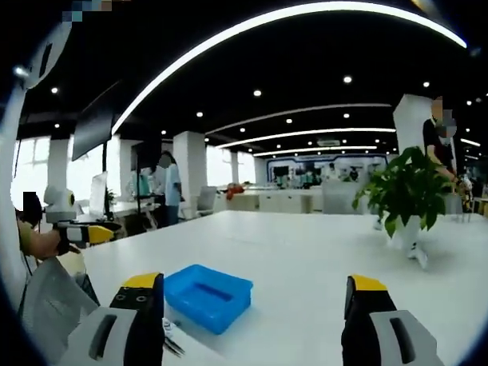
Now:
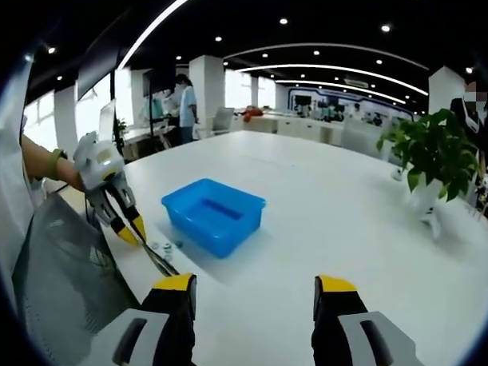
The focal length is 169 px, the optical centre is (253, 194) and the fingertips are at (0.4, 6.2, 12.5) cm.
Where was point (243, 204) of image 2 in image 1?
[233, 287]
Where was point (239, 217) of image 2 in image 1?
[230, 299]
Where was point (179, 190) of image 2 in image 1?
[172, 275]
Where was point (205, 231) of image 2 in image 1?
[201, 312]
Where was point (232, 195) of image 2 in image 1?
[222, 279]
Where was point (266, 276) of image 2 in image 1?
[261, 346]
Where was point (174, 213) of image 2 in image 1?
[170, 296]
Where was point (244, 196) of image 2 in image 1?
[233, 279]
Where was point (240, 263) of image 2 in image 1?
[235, 337]
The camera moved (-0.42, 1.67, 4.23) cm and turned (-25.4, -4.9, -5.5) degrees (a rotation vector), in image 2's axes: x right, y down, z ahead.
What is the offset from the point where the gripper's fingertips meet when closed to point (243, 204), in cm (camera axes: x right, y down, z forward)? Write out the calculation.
Same point in image 1: (233, 287)
Lens distortion: too large to triangulate
Depth ≈ 31.6 cm
Right of the camera ≈ -2.0 cm
Down from the camera ≈ 2.0 cm
Offset = (right, down, depth) - fingertips = (-2.0, 2.0, 31.6) - (0.4, 6.2, 12.5) = (-2.4, -4.2, 19.1) cm
Between the fingers? no
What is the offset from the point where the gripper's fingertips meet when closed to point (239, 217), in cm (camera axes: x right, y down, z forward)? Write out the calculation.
Same point in image 1: (230, 299)
Lens distortion: too large to triangulate
Depth ≈ 32.3 cm
Right of the camera ≈ -2.8 cm
Down from the camera ≈ 4.5 cm
Offset = (right, down, depth) - fingertips = (-2.8, 4.5, 32.3) - (0.4, 6.2, 12.5) = (-3.2, -1.7, 19.8) cm
Between the fingers? no
